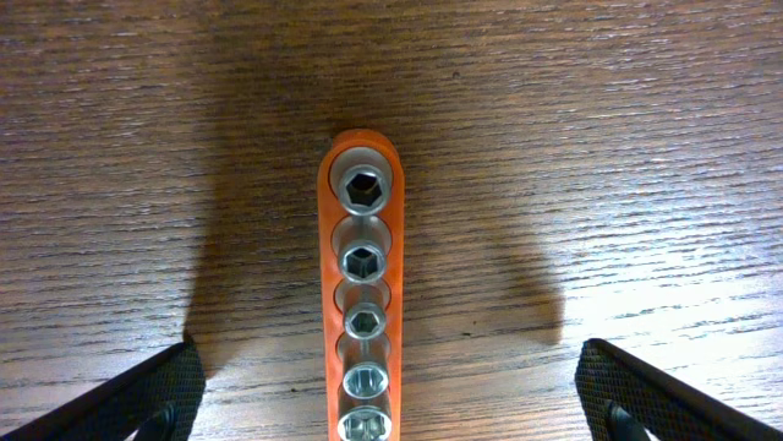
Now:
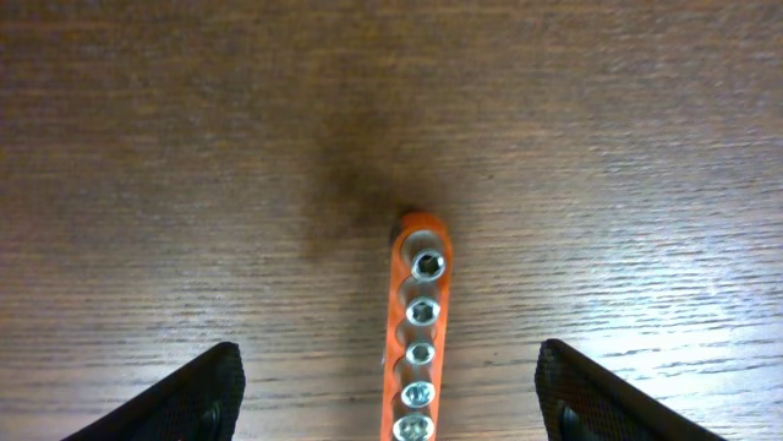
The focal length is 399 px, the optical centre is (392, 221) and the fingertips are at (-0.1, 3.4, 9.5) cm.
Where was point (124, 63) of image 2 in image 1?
out of view
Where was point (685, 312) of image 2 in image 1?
[714, 257]
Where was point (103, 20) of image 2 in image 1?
out of view
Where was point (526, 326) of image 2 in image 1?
[513, 284]
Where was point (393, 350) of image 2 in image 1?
[333, 323]
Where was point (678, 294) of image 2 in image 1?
[706, 233]
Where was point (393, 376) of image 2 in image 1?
[336, 358]
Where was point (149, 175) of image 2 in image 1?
out of view
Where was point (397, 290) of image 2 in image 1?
[329, 239]
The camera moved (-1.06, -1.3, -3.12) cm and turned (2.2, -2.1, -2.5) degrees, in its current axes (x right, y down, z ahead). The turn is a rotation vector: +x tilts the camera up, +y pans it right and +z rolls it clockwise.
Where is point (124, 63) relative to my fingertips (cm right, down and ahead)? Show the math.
In image 1: out of view, so can't triangulate
Depth: about 9.9 cm
Right of the camera = (x - centre x) * depth / focal length = (124 - 392) * 9.9 / 399 = -6.6 cm
Down from the camera = (y - centre y) * depth / focal length = (63 - 221) * 9.9 / 399 = -3.9 cm
From the fingertips = (right, down, depth) - fingertips = (-6.6, -3.9, 9.9) - (-0.1, 3.4, 9.5) = (-6.5, -7.3, 0.4) cm
Would the fingertips close on that exact spot? no
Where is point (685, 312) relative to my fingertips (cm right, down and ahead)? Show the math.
In image 1: (714, 257)
Lens distortion: small
With the camera's turn undone = (714, 257) rotated by (-2.2, 2.1, 2.5) degrees = (738, 289)
Shift in x = 738 - 685 = 53 px
Pixels from centre = 738 - 392 = 346 px
Depth = (focal length * move right - pixels from centre * move ahead) / shift = (399 * (-1.06) - 346 * (-3.12)) / 53 = (-422.94 - (-1079.52)) / 53 = 656.58 / 53 = 12.4 cm
Right of the camera = (x - centre x) * depth / focal length = (685 - 392) * 12.4 / 399 = 9.1 cm
Down from the camera = (y - centre y) * depth / focal length = (312 - 221) * 12.4 / 399 = 2.8 cm
From the fingertips = (right, down, depth) - fingertips = (9.1, 2.8, 12.4) - (-0.1, 3.4, 9.5) = (9.2, -0.6, 2.9) cm
Would the fingertips close on that exact spot? no
